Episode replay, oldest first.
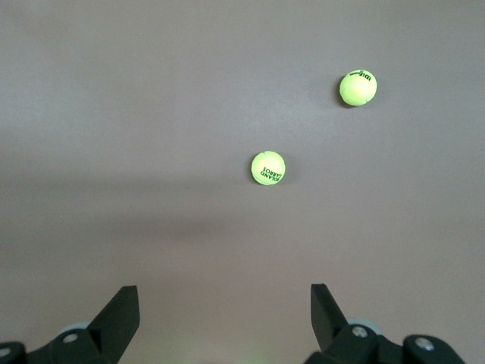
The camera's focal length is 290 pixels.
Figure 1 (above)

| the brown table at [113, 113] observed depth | 607 millimetres. |
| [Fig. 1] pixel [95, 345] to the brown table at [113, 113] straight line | 585 millimetres. |
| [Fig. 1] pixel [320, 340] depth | 131 millimetres. |
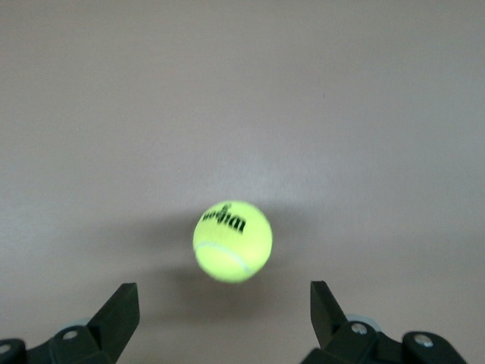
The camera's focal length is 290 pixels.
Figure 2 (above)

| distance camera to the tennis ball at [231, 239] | 240 millimetres. |
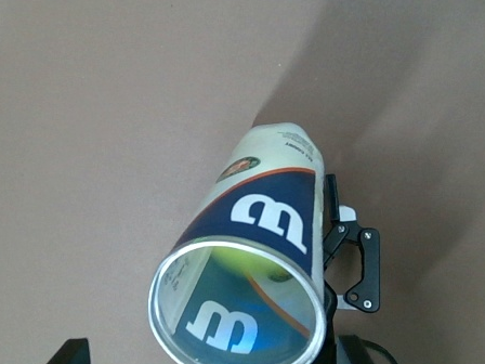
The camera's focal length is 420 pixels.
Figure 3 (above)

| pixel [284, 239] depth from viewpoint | 169 millimetres. |
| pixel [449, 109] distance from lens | 320 millimetres. |
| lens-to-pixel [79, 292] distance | 438 millimetres. |
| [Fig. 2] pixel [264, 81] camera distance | 303 millimetres. |
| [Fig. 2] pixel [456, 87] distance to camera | 301 millimetres. |
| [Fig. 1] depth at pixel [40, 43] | 583 millimetres. |
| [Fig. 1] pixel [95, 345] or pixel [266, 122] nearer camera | Pixel [95, 345]. |
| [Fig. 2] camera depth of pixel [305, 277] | 286 millimetres. |
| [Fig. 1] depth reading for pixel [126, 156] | 621 millimetres. |
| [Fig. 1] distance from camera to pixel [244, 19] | 583 millimetres. |
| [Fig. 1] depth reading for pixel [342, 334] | 106 millimetres. |
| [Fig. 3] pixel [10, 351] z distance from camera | 487 millimetres. |
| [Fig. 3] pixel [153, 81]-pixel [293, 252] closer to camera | Pixel [293, 252]. |
